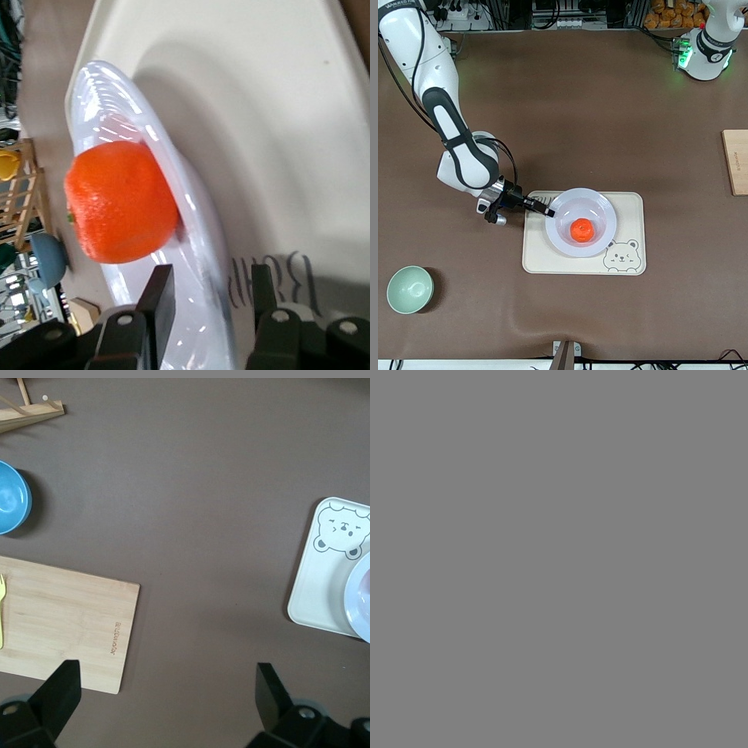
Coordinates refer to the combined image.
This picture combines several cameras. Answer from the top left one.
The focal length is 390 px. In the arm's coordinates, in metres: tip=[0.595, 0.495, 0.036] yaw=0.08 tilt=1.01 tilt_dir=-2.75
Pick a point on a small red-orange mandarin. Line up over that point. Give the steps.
Small red-orange mandarin: pixel (120, 201)
Spot straight below the gripper: (211, 284)
Gap right in the picture: about -0.070 m
Gap up in the picture: about 0.011 m
Picture right, in the arm's axes = (cos(yaw), sin(yaw)) = (cos(0.08), sin(0.08)) = (0.997, 0.080)
Picture up, in the arm's axes = (-sin(yaw), cos(yaw)) = (-0.080, 0.997)
Move = gap right * picture right + gap up * picture up = -0.070 * (0.997, 0.080) + 0.011 * (-0.080, 0.997) = (-0.071, 0.005) m
Target = tip + move = (0.595, 0.495) + (-0.071, 0.005) = (0.524, 0.500) m
Distance to move = sqrt((-0.071)^2 + 0.005^2) = 0.071 m
Lined up already (within 0.02 m)? 0.071 >= 0.02, so no
